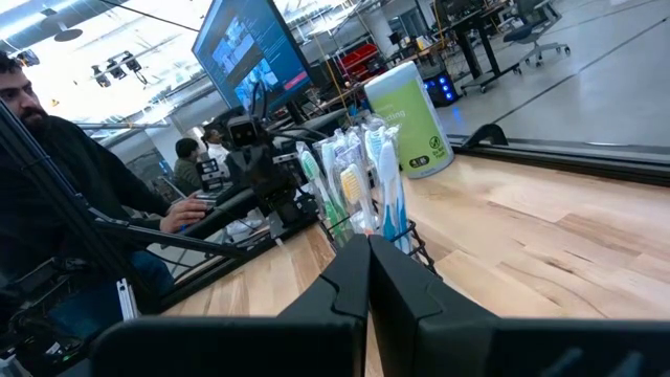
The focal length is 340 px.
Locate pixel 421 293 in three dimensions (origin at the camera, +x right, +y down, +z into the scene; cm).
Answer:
(1.7, 2.0, 6.7)

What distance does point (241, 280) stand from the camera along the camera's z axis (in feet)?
2.213

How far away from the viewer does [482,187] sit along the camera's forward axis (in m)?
0.529

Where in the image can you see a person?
(96, 168)

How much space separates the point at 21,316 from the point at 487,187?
3.035 feet

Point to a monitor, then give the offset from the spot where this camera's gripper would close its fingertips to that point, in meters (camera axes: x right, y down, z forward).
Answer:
(252, 57), offset (-0.296, -0.480, 1.066)

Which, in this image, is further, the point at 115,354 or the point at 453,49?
the point at 453,49

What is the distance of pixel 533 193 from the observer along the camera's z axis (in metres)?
0.448

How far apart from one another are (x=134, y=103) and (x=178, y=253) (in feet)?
14.492

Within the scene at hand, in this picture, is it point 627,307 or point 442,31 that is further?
point 442,31

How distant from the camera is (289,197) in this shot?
75.1 cm

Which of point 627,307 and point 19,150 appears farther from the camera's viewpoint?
point 19,150

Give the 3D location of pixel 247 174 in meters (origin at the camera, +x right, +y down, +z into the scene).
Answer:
(-0.133, -0.024, 0.519)

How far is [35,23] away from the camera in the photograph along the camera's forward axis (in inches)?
124.93

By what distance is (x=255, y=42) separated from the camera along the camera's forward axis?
1.117 metres

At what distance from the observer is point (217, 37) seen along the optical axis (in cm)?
126.3

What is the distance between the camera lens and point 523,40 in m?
4.670

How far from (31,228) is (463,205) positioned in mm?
872

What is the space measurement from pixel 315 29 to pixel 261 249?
14.967 feet
